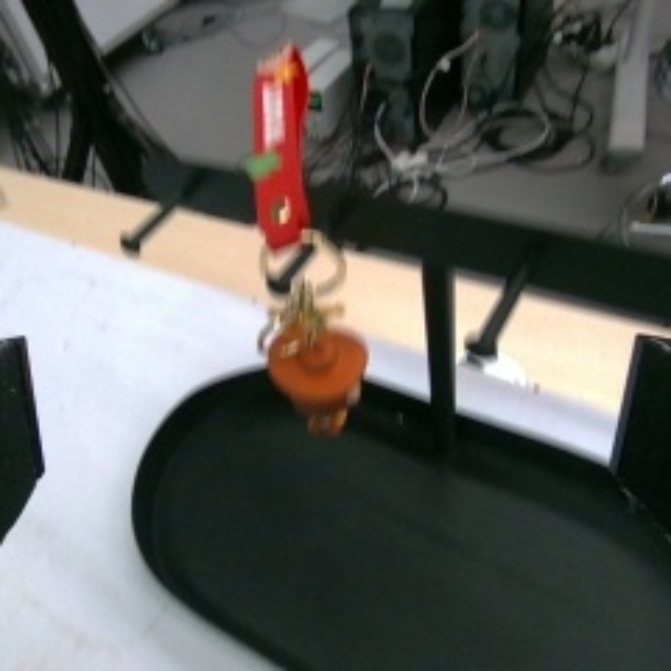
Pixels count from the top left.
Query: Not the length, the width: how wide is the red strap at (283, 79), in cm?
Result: Roughly 1.6 cm
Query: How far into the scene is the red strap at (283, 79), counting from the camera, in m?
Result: Roughly 0.227 m
